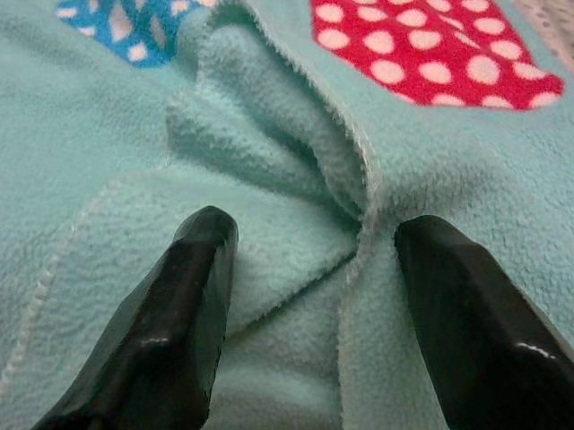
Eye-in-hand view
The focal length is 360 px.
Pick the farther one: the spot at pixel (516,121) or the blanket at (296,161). spot at pixel (516,121)
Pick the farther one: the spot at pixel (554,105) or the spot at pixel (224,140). spot at pixel (554,105)
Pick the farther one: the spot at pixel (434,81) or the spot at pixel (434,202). spot at pixel (434,81)
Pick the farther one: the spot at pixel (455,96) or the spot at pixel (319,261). spot at pixel (455,96)
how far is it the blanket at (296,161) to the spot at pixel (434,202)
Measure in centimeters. 4.2
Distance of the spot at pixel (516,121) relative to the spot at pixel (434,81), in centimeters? 4.4
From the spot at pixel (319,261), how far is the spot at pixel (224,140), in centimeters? 5.4
